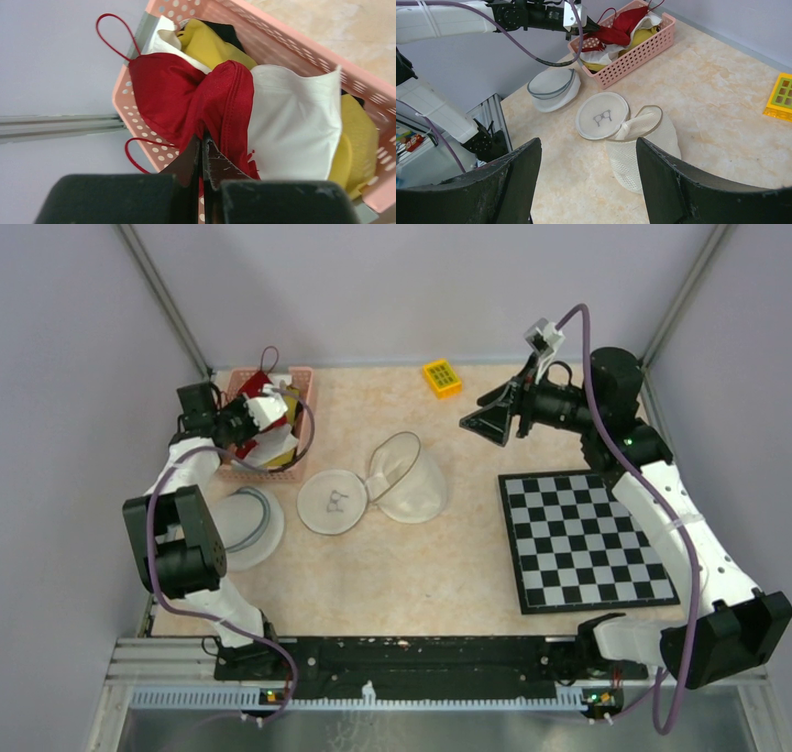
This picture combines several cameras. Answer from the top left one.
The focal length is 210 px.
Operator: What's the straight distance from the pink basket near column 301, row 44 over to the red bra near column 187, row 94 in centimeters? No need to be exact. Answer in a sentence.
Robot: The Euclidean distance from the pink basket near column 301, row 44 to the red bra near column 187, row 94 measures 11 cm.
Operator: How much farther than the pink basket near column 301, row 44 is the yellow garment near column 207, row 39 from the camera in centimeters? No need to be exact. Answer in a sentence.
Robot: The distance from the camera to the yellow garment near column 207, row 39 exceeds that to the pink basket near column 301, row 44 by 9 cm.
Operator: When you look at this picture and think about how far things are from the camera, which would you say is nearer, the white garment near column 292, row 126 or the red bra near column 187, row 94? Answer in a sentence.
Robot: Comparing the white garment near column 292, row 126 with the red bra near column 187, row 94, the nearer to the camera is the white garment.
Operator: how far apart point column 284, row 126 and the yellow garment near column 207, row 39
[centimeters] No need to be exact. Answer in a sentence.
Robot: The distance from point column 284, row 126 to the yellow garment near column 207, row 39 is 14 cm.
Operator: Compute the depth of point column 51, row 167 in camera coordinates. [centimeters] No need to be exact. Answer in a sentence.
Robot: The camera is separated from point column 51, row 167 by 34 cm.
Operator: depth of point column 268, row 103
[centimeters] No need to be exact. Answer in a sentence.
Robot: The distance between the lens and point column 268, row 103 is 17 cm.
